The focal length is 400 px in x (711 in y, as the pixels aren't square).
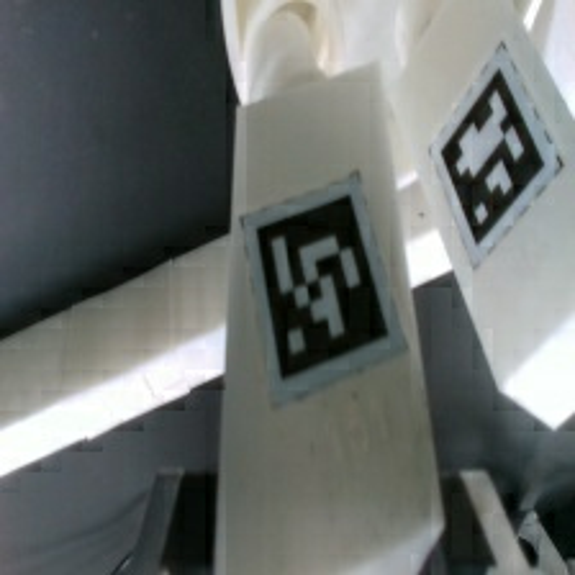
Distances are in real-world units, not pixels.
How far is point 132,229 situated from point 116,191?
0.045 feet

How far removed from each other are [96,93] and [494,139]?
0.14 meters

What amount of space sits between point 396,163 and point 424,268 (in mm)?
40

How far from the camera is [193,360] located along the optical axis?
182 millimetres

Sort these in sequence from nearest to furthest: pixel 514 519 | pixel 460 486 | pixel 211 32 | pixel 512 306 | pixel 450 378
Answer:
pixel 460 486 < pixel 512 306 < pixel 211 32 < pixel 450 378 < pixel 514 519

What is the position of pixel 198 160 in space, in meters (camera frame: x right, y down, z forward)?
(-0.040, -0.029, 0.173)

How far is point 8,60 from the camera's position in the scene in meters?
0.14

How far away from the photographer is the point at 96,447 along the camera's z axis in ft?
0.84

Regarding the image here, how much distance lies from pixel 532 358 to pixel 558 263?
0.048ft

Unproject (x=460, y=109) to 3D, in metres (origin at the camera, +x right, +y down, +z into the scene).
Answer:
(0.049, -0.028, 0.119)

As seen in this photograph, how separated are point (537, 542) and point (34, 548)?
1.559 feet

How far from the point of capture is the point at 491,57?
113mm

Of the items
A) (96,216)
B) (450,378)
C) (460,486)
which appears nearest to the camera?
(460,486)

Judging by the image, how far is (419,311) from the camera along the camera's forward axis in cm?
25.4

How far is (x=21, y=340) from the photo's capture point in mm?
194

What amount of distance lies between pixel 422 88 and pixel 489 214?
31 mm

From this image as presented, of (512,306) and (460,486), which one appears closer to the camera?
(460,486)

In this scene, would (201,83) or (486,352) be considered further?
(201,83)

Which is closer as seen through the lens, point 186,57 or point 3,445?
point 186,57

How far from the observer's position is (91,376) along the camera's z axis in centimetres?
18.0

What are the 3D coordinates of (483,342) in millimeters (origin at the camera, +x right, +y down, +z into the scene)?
(52, 9, 111)

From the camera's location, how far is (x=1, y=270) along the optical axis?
179 mm

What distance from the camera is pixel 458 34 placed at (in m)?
0.12
